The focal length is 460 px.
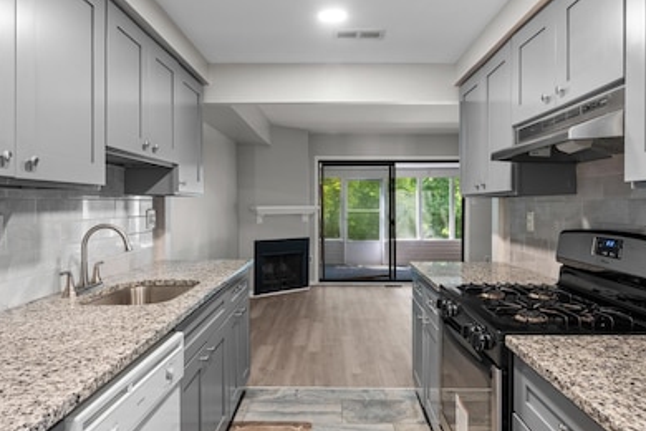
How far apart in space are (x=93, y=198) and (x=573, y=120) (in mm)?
2362

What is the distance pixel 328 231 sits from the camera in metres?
7.60

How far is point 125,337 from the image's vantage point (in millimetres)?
1441

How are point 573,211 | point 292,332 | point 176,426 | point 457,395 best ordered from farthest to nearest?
1. point 292,332
2. point 573,211
3. point 457,395
4. point 176,426

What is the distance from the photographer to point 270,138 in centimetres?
696

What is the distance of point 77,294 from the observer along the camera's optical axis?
216 centimetres

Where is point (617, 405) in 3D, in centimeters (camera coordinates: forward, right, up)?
(96, 61, -39)

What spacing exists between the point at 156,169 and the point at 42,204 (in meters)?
0.87

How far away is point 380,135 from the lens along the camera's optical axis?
289 inches

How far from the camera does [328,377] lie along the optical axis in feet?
11.7

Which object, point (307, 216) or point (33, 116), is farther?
point (307, 216)

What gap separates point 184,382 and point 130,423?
533 mm

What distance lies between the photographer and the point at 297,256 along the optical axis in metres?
7.02

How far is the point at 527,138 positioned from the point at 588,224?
56 centimetres

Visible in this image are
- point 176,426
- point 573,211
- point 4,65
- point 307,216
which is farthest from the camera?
point 307,216

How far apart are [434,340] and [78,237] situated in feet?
6.39

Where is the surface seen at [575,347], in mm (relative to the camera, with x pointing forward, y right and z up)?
(1353, 740, -385)

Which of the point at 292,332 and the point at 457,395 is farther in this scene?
the point at 292,332

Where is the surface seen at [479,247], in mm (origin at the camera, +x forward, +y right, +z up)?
(7473, 2542, -519)

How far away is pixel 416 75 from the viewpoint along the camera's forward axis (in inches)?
137

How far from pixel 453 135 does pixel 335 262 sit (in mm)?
2825

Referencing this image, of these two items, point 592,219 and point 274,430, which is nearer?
point 592,219

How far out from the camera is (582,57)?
1745mm
